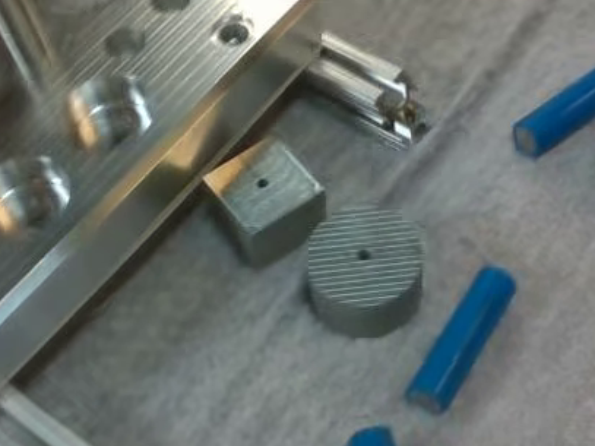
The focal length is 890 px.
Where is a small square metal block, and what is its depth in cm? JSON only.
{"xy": [271, 199], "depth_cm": 38.7}
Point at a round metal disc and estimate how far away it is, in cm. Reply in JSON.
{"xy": [364, 250], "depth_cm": 37.2}
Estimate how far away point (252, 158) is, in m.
0.40
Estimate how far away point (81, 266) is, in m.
0.37
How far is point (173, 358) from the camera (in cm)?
39.0
